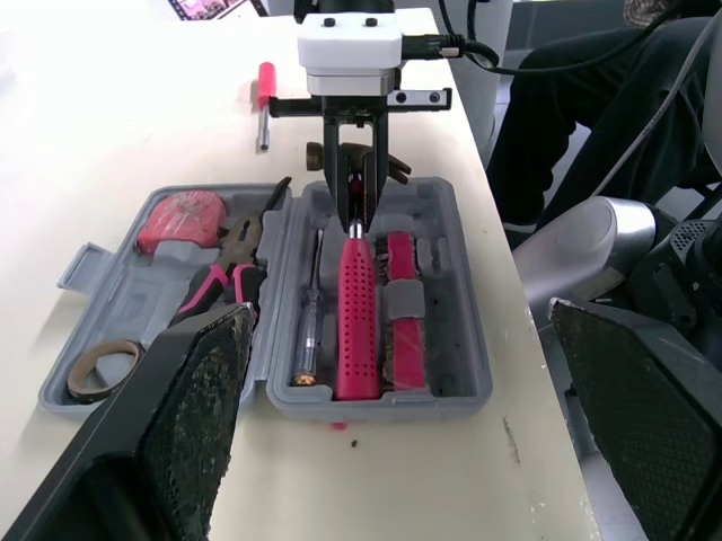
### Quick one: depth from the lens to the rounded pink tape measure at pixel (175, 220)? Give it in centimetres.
Approx. 33.9 centimeters

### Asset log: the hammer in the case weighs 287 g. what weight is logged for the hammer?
The hammer is logged at 287 g.

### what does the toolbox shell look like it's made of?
Grey plastic

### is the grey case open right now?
Yes, it's open.

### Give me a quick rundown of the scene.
An open grey tool case sits on a pale tabletop, holding a hammer with a pink handle, pliers, a clear-handled screwdriver and a brown ring-shaped roll. A pink-handled screwdriver lies on the table behind it, and a white and black gripper is over the case. Someone in dark trousers is visible at the upper right.

